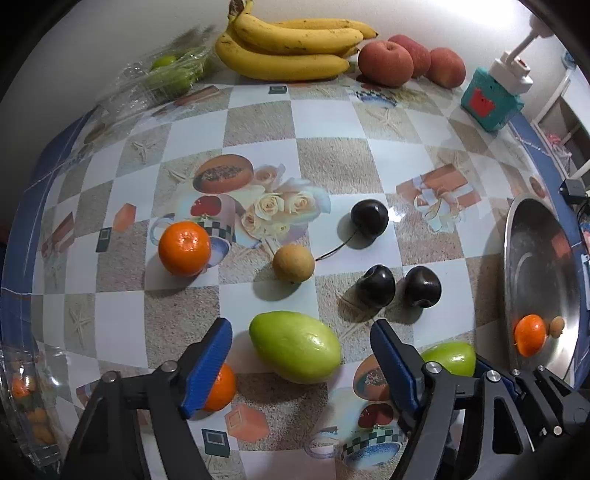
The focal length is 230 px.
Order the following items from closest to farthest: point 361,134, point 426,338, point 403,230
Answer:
1. point 426,338
2. point 403,230
3. point 361,134

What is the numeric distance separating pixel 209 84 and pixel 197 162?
158 millimetres

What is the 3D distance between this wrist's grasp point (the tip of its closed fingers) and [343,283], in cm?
4.2

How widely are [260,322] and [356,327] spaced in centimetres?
6.6

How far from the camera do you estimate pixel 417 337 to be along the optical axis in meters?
0.142

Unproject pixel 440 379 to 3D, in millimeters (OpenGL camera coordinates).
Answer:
(55, -46, -66)

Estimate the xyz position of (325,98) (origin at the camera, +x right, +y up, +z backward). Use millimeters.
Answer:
(29, 177, -202)

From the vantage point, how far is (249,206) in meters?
0.166

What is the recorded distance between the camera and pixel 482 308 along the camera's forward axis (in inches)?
5.76

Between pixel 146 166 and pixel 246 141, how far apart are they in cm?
10.7

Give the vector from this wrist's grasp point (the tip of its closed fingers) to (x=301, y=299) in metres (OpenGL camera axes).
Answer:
(0.002, 0.008, -0.019)

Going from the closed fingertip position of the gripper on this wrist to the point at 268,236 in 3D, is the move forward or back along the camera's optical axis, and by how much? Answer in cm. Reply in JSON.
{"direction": "forward", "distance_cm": 3.0}

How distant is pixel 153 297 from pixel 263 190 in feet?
0.395

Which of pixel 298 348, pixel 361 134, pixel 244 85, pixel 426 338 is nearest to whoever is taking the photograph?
pixel 298 348

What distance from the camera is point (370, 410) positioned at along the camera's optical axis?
12.7 cm

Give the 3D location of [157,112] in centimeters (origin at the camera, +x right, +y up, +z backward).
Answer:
(-18.2, 18.9, -20.3)

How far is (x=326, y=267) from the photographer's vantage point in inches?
6.11

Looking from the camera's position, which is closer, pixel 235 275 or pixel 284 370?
pixel 284 370

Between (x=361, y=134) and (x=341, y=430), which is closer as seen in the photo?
(x=341, y=430)

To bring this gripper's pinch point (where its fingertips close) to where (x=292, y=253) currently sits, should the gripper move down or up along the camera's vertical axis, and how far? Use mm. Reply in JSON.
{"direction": "up", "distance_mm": 38}

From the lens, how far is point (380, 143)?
0.610ft

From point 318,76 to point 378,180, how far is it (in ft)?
0.531

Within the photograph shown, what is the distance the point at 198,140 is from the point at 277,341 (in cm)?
19.7

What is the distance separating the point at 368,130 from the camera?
0.190m

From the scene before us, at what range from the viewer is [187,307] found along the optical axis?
14.6cm

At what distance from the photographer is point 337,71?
7.99 inches
